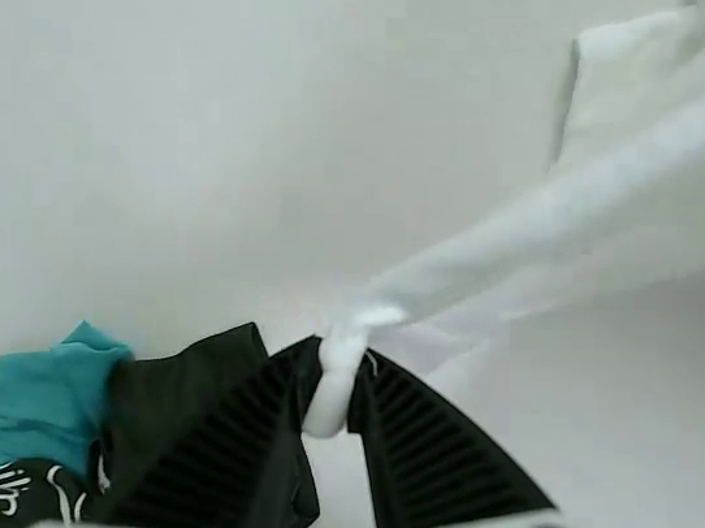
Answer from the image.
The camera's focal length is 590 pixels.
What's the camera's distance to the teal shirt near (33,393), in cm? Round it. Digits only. 33
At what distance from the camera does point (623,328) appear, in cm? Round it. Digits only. 26
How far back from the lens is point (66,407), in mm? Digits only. 330
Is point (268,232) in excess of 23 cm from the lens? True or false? true
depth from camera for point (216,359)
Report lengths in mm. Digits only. 319
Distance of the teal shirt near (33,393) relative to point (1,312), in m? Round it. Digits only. 0.08
